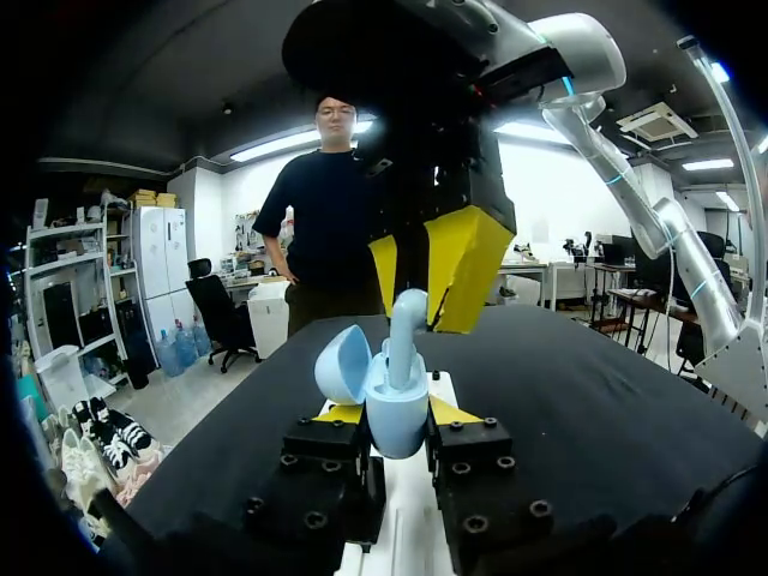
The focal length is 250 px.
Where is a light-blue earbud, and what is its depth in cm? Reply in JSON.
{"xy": [408, 322], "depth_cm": 8.0}
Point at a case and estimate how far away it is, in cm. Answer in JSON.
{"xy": [396, 414], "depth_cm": 8.1}
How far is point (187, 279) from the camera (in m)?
2.472
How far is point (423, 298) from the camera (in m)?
0.080
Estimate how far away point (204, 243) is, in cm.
269.8
